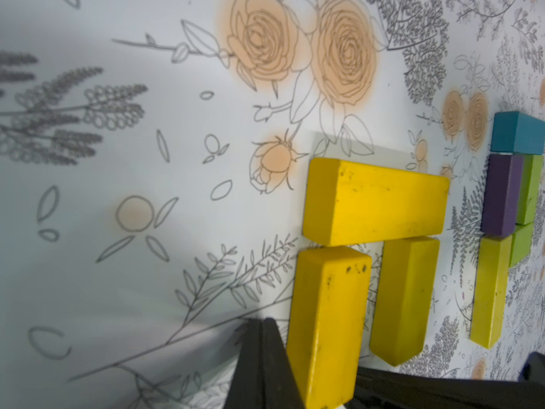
- Can the hand, opened 10 mm, get around the purple block seen at (504, 165)?
= No
